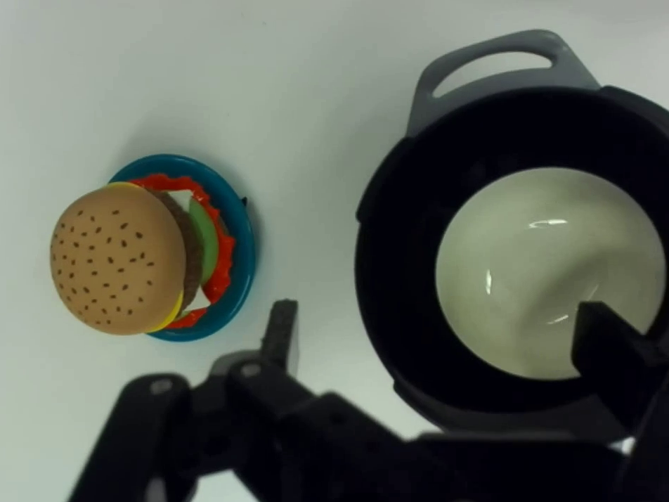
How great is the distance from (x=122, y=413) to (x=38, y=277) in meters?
0.252

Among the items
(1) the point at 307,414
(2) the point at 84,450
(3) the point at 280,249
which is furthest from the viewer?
(2) the point at 84,450

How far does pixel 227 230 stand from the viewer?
0.854 feet

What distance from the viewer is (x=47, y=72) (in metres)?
0.291

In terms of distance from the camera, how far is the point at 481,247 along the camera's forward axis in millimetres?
228

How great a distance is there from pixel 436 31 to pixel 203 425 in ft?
0.657

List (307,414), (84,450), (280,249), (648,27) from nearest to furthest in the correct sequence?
(307,414)
(648,27)
(280,249)
(84,450)

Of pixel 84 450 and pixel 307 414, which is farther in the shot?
pixel 84 450

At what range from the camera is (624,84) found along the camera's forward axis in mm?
220

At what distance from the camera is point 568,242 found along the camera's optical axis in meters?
0.219

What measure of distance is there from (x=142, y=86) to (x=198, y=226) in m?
0.093

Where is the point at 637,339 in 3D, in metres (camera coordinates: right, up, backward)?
(0.077, -0.023, -0.130)

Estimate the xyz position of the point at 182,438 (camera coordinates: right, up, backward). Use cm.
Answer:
(-3.1, -3.8, -10.4)

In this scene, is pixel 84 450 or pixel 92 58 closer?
pixel 92 58

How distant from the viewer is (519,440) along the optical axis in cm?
9.6

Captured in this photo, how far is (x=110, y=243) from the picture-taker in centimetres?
21.6

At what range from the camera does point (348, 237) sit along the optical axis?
0.849 ft

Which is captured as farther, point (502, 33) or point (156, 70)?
point (156, 70)

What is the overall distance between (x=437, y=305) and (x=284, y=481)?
5.68 inches

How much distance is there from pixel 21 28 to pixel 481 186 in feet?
0.881

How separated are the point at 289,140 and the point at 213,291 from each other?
0.084 metres

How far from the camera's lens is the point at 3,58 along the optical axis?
0.297 metres

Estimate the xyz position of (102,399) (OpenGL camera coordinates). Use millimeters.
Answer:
(-139, -90, -311)
